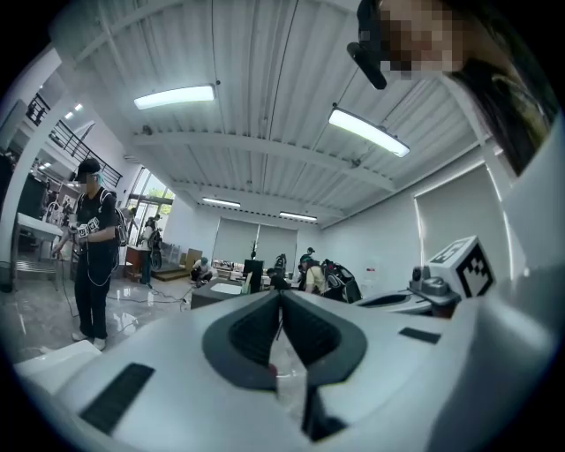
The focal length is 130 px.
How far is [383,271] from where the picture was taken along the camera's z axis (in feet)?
8.002

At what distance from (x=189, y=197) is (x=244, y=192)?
217.1 centimetres

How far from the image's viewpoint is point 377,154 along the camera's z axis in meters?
1.736

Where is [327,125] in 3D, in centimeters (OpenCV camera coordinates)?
(63.6, -135.0, 148.6)

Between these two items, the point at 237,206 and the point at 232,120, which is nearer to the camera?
the point at 232,120

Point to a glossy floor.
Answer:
[34,322]

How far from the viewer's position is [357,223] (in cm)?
350.2

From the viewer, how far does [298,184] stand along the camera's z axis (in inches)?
120.34

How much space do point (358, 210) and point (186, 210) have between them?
19.355 ft

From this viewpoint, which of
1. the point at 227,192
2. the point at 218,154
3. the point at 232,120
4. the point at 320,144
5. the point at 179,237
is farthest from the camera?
the point at 179,237

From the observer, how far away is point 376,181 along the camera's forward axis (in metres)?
2.132

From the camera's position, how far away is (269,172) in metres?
2.720

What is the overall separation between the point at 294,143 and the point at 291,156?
23.8 cm

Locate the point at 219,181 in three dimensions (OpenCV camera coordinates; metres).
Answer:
(-1.626, -1.180, 3.245)

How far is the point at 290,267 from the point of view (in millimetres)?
4901

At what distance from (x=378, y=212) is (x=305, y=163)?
2.245 metres

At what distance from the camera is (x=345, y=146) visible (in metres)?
1.769

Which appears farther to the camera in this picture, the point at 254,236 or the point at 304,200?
the point at 254,236
